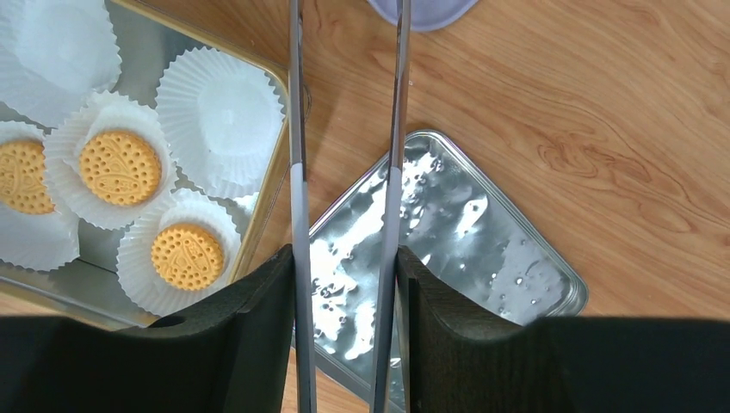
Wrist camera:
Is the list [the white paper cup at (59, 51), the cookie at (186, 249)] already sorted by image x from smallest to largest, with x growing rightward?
yes
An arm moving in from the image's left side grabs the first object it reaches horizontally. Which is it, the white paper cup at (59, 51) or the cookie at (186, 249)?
the white paper cup
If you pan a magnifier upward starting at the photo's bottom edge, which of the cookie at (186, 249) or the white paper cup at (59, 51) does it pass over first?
the cookie
